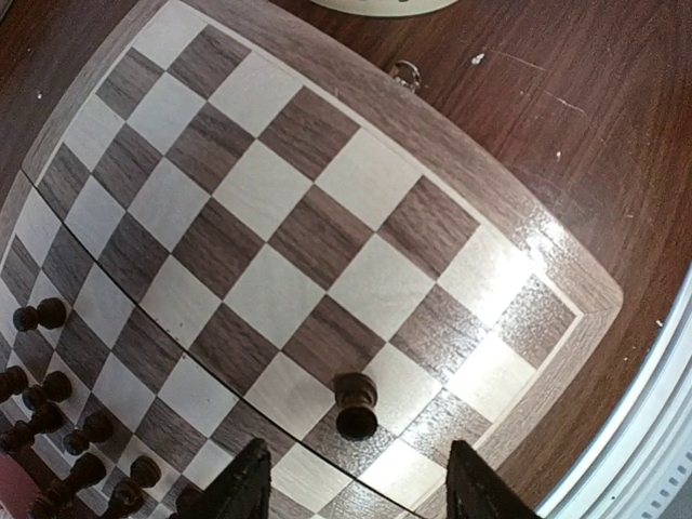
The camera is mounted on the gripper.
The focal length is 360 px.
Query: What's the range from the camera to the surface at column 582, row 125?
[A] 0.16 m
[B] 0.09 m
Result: A
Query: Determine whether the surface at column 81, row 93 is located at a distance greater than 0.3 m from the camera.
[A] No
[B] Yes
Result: A
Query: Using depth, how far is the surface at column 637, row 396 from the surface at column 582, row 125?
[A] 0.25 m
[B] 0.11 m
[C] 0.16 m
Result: C
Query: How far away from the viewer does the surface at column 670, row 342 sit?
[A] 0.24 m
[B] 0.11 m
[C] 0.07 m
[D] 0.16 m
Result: D
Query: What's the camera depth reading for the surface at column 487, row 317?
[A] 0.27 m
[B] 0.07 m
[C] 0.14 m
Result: C
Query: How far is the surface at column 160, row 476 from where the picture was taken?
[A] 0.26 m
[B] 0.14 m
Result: B
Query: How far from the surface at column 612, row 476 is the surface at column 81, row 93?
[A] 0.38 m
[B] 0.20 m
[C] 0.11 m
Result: A
